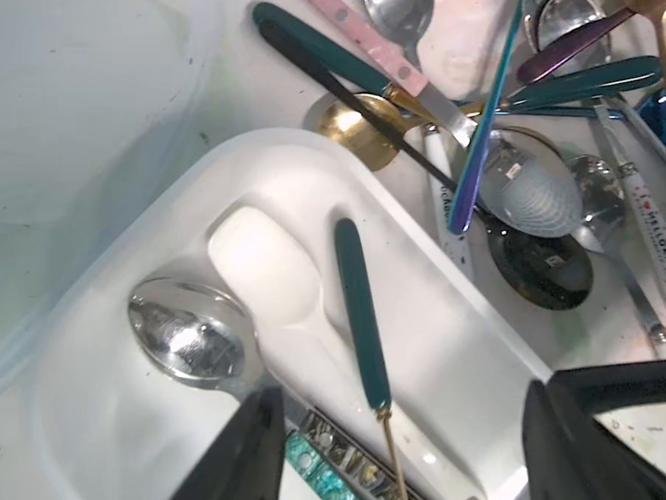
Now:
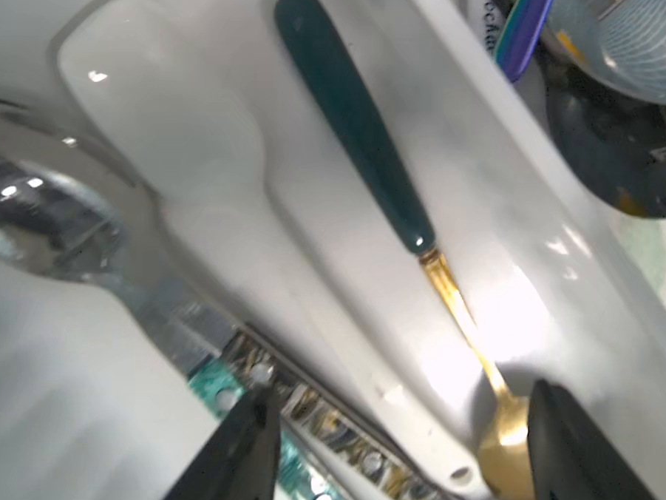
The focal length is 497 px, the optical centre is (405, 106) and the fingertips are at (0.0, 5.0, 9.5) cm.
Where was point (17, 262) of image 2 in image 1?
[187, 373]
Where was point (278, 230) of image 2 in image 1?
[331, 339]
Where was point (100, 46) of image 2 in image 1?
[230, 235]
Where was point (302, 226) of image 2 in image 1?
[346, 335]
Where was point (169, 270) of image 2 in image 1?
[265, 371]
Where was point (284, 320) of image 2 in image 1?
[338, 401]
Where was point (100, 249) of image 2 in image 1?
[228, 362]
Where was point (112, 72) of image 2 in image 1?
[233, 251]
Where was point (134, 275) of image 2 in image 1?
[245, 378]
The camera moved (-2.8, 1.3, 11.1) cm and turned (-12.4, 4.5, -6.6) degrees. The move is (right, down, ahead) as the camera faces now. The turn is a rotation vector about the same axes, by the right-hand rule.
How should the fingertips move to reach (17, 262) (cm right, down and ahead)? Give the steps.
In image 1: (187, 373)
Lens distortion: small
Without the rotation = (187, 373) rotated by (12.4, -4.5, 6.6) degrees = (137, 228)
Parallax in x = 137 − 17 = 120 px
Pixels from centre = 137 − 405 = -268 px
Depth = (focal length × move right − pixels from centre × move ahead) ÷ parallax = (497 × (-2.8) − (-268) × 11.1) ÷ 120 = (-1391.6 − (-2974.8)) ÷ 120 = 1583.2 ÷ 120 = 13.2 cm
Right of the camera ≈ -10.3 cm
Down from the camera ≈ 3.8 cm
From the fingertips = (right, down, depth) − fingertips = (-10.3, 3.8, 13.2) − (0.0, 5.0, 9.5) = (-10.3, -1.2, 3.7) cm
If I closed now, would that point be between the fingertips? no
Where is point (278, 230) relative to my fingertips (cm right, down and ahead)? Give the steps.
In image 1: (331, 339)
Lens distortion: small, but non-square pixels can throw off triangulation
Estimated depth ≈ 15.7 cm
Right of the camera ≈ -4.0 cm
Down from the camera ≈ 3.6 cm
From the fingertips = (right, down, depth) − fingertips = (-4.0, 3.6, 15.7) − (0.0, 5.0, 9.5) = (-4.0, -1.4, 6.2) cm
If I closed now, would that point be between the fingertips? no
